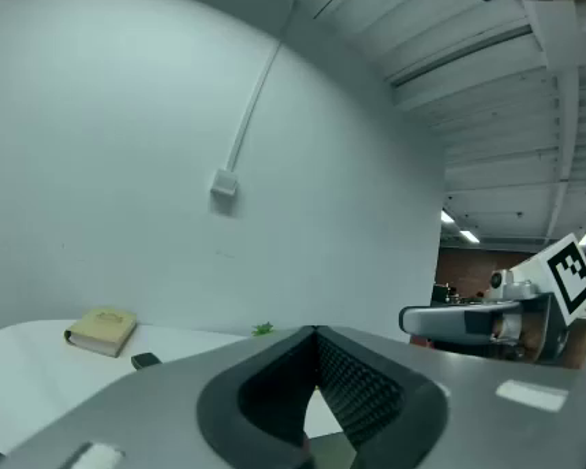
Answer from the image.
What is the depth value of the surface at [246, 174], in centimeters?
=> around 83.1 centimeters
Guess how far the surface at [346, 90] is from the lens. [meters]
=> around 1.088 meters
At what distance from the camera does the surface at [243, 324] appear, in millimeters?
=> around 843 millimeters
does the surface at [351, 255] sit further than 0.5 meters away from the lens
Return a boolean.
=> true
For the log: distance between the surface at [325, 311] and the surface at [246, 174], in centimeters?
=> around 79.0 centimeters
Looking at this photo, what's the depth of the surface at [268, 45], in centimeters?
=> around 82.5 centimeters
